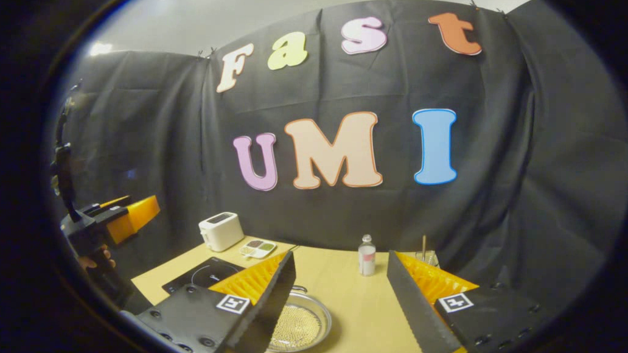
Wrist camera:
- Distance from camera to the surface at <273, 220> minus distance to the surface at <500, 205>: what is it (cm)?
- Relative to the camera, the surface at <273, 220> is deeper than the surface at <500, 205> by 43.0 cm.
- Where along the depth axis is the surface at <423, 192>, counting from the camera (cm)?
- The distance from the camera to the surface at <423, 192> comes out to 61.8 cm.
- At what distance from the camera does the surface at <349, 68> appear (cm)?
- The distance between the lens and the surface at <349, 68> is 61.7 cm.
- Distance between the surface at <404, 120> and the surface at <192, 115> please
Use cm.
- Straight-line distance, the surface at <404, 120> to the surface at <192, 115>: 119.3 cm.
